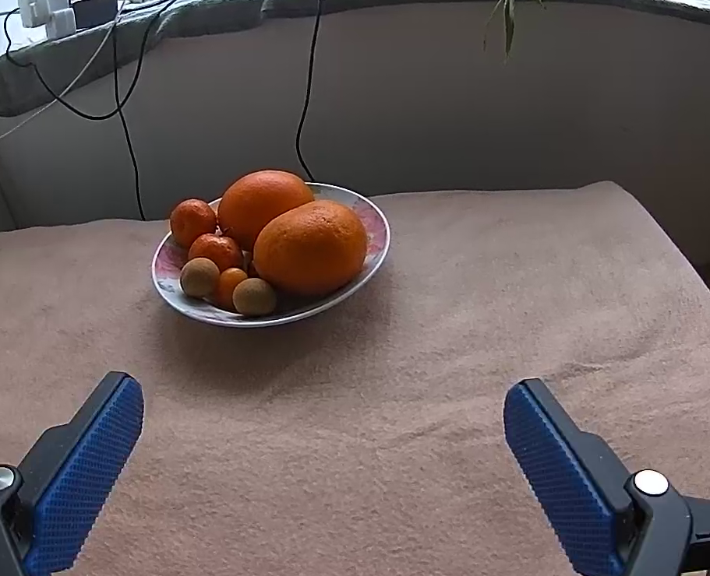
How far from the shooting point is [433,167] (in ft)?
1.880

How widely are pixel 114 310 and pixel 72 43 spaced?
0.370m

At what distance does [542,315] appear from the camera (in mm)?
308

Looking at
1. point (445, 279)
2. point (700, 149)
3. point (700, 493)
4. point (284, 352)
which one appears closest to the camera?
point (700, 493)

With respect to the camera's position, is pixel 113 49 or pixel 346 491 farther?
pixel 113 49

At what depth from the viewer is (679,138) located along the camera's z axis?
21.61 inches

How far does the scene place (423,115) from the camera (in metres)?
0.531

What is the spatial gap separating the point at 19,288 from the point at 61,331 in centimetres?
10.1

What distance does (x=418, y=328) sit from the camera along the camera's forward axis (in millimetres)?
311

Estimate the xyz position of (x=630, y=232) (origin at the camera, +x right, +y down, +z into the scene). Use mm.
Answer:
(242, -44, 368)

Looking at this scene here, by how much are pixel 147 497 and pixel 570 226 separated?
0.375 meters

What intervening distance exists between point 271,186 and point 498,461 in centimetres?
24.4

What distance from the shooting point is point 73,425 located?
3.29 inches

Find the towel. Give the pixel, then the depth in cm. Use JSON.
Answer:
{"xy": [317, 497], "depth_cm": 22.0}

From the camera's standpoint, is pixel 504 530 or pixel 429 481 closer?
pixel 504 530

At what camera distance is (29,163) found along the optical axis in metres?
0.552

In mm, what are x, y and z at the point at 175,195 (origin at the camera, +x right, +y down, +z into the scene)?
(-230, -117, 580)

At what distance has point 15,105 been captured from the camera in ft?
1.620

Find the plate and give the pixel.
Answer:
(373, 230)
